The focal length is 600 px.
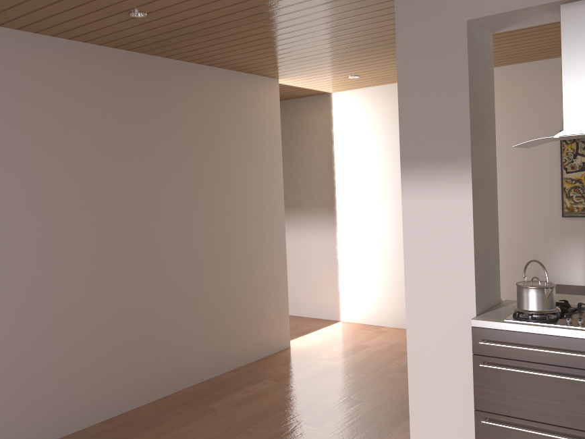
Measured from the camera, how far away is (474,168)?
10.3ft

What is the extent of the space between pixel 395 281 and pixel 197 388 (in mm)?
2705

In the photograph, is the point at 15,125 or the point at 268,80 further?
the point at 268,80

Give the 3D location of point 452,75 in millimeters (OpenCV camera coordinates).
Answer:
(833, -748, 3128)

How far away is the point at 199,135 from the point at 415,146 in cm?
234

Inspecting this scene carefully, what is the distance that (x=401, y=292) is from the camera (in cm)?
666

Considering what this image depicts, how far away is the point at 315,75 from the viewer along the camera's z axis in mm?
5876

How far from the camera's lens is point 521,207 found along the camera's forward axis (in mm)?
5826

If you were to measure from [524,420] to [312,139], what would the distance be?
477cm

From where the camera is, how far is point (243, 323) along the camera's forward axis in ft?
18.1

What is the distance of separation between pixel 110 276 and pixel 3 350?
0.90 metres

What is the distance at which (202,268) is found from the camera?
5097mm

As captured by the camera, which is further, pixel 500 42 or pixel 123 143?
pixel 500 42

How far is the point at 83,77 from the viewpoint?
164 inches

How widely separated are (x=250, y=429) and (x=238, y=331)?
1476 millimetres

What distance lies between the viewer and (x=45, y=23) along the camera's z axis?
366 centimetres

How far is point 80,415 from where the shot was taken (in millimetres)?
4150

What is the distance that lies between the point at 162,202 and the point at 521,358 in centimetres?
291

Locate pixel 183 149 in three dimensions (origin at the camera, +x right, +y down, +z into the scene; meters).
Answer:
(-0.90, -0.58, 4.93)

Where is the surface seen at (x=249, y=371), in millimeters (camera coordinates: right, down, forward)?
(-380, 1349, 5346)

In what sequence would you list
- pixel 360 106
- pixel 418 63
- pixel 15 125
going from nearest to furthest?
pixel 418 63 < pixel 15 125 < pixel 360 106

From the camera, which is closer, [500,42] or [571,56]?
[571,56]

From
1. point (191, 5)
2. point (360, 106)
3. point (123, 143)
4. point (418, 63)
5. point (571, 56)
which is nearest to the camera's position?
point (571, 56)
